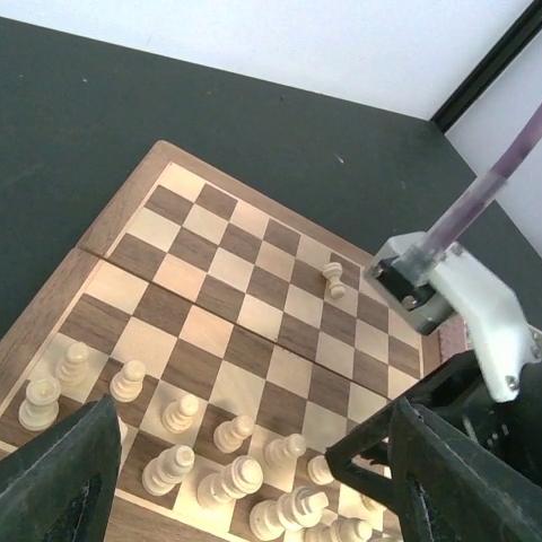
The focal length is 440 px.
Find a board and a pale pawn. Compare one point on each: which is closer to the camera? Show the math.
Board: pixel (192, 279), depth ≈ 29.7 cm
Pale pawn: pixel (237, 480), depth ≈ 18.9 cm
Depths: 18.9 < 29.7
Answer: pale pawn
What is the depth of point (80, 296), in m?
0.254
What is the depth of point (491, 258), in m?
0.563
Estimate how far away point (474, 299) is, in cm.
17.0
